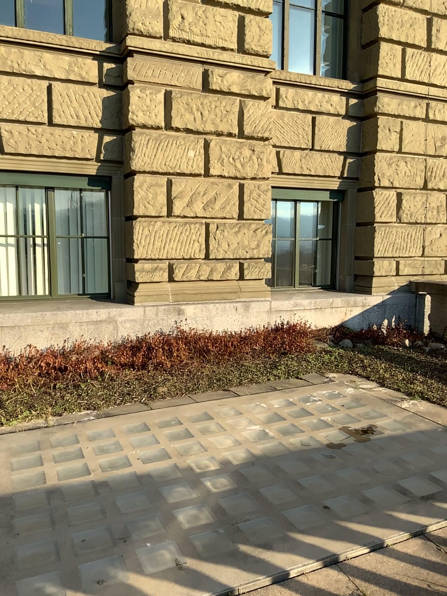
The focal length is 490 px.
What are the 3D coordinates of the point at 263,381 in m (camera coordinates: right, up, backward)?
(0.39, -0.87, -4.73)

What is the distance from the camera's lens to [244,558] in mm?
2111

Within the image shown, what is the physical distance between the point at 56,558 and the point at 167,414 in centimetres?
179

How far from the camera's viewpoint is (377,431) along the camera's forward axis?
3475mm

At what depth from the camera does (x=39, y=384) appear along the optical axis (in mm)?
4445

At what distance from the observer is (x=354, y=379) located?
475cm

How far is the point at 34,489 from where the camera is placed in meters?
2.74

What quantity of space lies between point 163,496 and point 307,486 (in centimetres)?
78

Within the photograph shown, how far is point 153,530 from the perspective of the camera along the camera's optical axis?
2.31m

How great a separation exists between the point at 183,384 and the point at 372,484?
90.2 inches

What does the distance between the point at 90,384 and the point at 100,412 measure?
2.14 feet

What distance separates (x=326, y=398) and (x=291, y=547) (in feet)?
6.85

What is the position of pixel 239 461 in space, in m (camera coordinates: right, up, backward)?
(0.10, -1.03, -3.01)

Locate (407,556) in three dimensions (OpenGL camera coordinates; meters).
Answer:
(0.81, -1.15, -2.15)

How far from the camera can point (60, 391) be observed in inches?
171

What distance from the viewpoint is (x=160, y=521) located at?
2393 mm

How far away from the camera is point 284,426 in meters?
3.55
